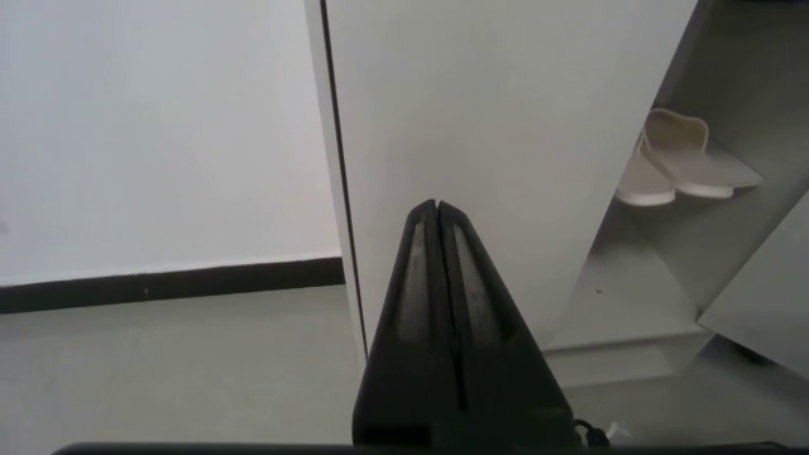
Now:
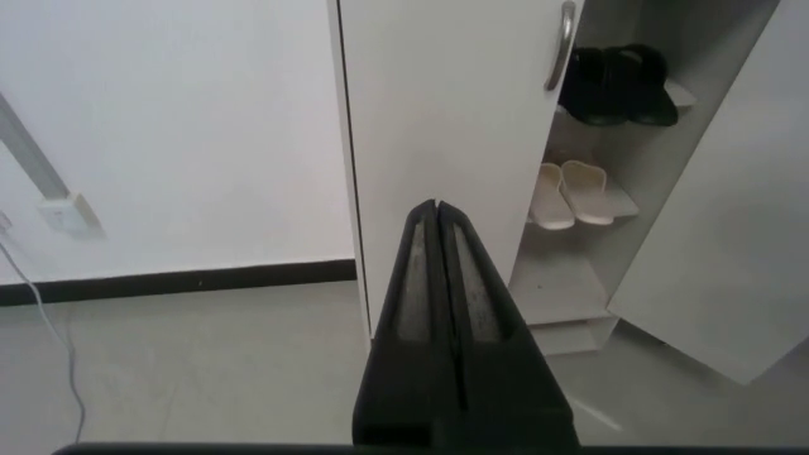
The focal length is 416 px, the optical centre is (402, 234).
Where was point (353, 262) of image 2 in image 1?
[341, 263]
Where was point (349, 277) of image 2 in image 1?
[338, 281]
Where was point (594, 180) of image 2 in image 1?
[689, 138]
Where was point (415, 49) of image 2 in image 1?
out of view
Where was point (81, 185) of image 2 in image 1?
out of view
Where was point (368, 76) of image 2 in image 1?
out of view
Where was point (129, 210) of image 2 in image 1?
[33, 191]
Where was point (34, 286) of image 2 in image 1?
out of view
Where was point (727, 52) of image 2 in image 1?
out of view
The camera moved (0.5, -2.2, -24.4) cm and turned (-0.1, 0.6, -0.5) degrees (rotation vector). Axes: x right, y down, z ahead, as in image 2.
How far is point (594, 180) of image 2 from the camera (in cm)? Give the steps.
In image 1: (689, 138)
Lens distortion: small
Corrected for the turn = (689, 138) rotated by (0.1, -0.6, 0.5) degrees = (684, 140)
Shift in x = 684 - 594 = 90 px
Pixels from centre = 684 - 402 = 282 px
Depth = (focal length * move right - pixels from centre * move ahead) / shift = (416 * 0.5 - 282 * (-24.4)) / 90 = (208 - (-6880.8)) / 90 = 7088.8 / 90 = 78.8 cm
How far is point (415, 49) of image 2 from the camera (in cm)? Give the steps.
In image 1: out of view, so can't triangulate
Depth ~ 42.5 cm
